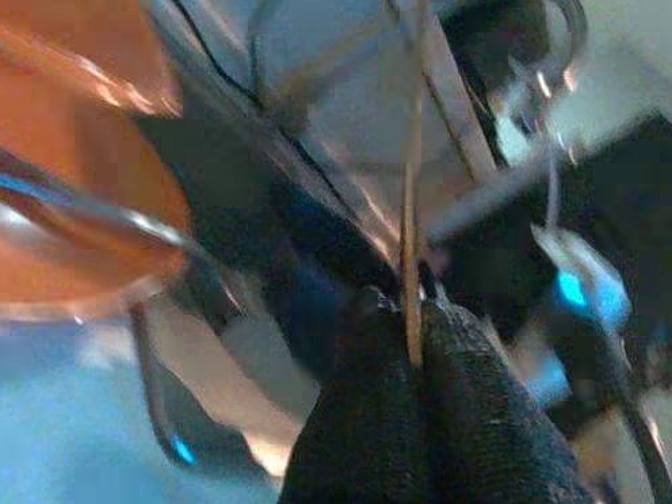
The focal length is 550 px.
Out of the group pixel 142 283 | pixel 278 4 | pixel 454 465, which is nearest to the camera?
pixel 454 465

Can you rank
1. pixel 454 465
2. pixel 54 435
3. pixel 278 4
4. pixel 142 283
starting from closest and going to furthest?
pixel 454 465 → pixel 54 435 → pixel 142 283 → pixel 278 4

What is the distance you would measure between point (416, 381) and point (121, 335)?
15.2 cm

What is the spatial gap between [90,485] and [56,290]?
0.194 feet

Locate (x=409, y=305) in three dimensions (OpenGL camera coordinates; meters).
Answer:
(0.012, -0.008, -0.086)

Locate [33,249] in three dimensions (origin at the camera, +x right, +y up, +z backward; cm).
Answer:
(-9.6, 0.1, -17.3)

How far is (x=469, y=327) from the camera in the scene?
0.081 m

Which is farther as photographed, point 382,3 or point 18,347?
point 382,3

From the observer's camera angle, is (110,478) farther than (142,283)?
No

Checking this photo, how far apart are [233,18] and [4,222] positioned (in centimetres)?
43.1

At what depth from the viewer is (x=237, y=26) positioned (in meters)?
0.548

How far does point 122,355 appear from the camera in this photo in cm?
19.2

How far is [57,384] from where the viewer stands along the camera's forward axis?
0.162 metres

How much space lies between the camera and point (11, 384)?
14.8cm

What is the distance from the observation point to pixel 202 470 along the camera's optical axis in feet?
0.646

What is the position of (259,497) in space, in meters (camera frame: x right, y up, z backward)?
(-0.031, -0.100, -0.219)

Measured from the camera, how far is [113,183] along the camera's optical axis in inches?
9.18

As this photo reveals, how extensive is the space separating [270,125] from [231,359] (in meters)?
0.430

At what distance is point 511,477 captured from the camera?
57 millimetres

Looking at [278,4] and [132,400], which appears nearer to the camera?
[132,400]

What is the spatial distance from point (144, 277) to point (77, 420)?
0.205ft

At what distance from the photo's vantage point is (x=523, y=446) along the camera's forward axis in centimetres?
6.0

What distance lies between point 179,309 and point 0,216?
84 millimetres
